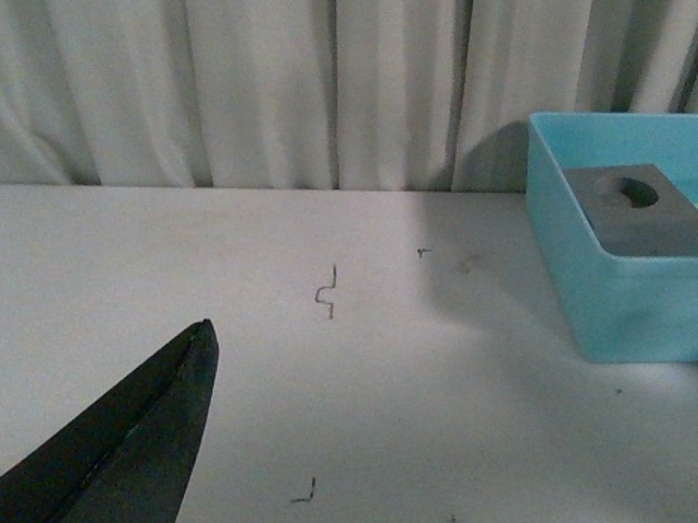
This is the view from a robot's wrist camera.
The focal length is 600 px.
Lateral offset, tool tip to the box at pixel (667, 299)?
Around 17.4 centimetres right.
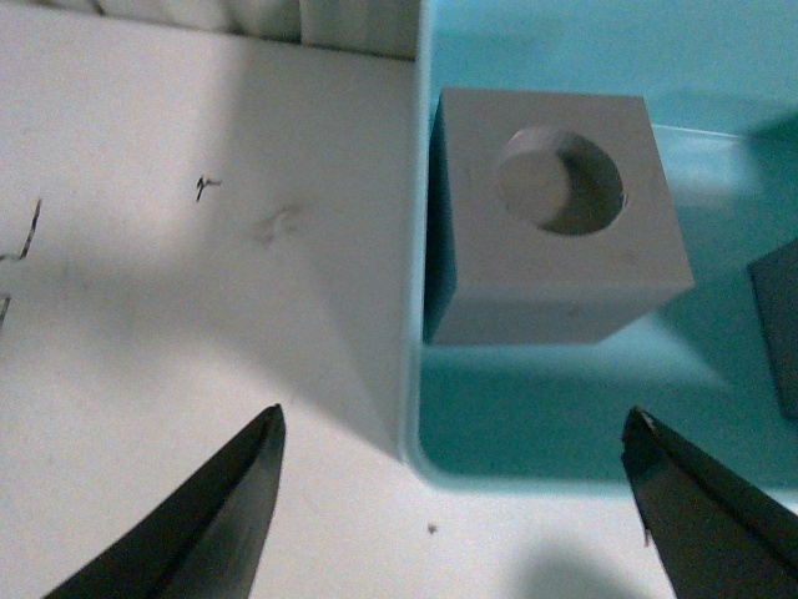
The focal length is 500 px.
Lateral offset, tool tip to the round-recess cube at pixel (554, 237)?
Around 5.0 centimetres right.
